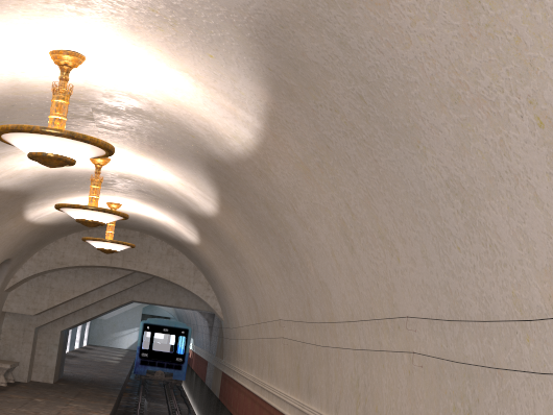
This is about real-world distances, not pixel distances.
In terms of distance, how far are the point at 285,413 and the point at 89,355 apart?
107 ft

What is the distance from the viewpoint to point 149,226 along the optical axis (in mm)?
19854

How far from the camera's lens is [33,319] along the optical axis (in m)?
22.8

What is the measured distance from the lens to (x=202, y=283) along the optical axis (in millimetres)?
21826

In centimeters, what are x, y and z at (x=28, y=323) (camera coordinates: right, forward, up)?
(-622, 2275, -293)

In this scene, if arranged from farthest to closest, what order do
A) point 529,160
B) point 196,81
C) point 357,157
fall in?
point 196,81
point 357,157
point 529,160

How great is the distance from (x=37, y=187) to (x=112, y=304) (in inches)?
397

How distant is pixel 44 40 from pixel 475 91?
430 centimetres

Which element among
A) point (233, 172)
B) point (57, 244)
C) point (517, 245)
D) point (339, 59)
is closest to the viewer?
point (517, 245)

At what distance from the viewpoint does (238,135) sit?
8024 millimetres

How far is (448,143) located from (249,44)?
176cm

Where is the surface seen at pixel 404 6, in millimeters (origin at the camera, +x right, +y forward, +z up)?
(530, 3976, 841)

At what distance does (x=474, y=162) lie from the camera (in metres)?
4.33

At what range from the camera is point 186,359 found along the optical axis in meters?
38.1

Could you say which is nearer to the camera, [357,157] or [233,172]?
[357,157]

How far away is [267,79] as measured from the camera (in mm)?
6172

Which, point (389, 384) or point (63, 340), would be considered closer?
point (389, 384)

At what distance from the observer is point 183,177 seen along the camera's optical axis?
38.8 feet

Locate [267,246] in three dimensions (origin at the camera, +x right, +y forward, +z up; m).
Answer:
(-0.11, 11.01, -0.46)

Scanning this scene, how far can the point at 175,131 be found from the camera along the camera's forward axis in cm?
942

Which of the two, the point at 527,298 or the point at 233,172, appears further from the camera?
the point at 233,172

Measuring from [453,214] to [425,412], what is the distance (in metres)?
1.78

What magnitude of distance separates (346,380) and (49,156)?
3.36 metres
